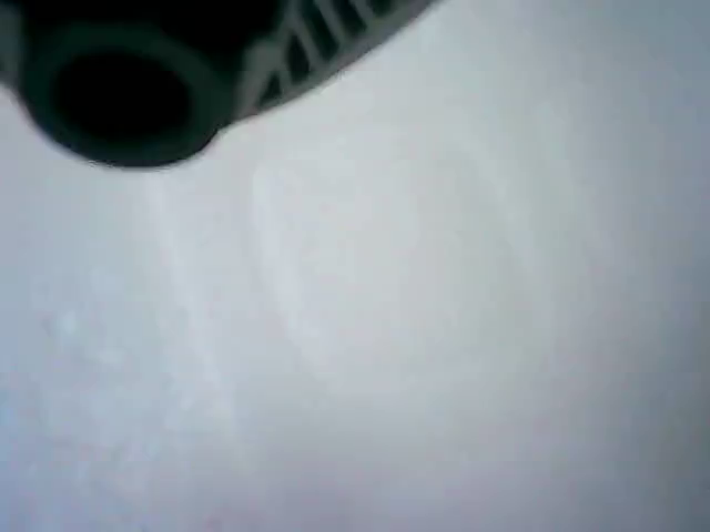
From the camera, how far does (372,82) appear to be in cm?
19.1

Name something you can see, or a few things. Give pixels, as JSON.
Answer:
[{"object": "black sleeve", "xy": [117, 93]}]

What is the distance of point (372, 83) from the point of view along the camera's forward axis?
0.192 m

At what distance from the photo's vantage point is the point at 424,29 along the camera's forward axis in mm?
183

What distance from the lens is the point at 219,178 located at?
210mm

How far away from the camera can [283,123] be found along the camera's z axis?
199mm

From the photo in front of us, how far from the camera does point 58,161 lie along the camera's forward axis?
0.691 ft

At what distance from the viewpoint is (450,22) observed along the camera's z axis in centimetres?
18.2
